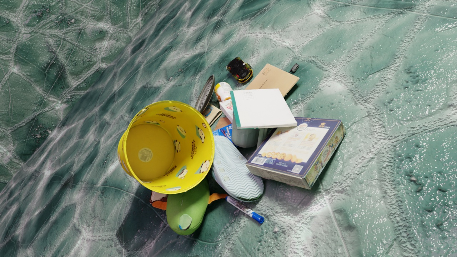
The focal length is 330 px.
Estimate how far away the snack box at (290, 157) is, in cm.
78.6
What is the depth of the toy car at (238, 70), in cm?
121.1
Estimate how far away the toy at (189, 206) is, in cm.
92.4
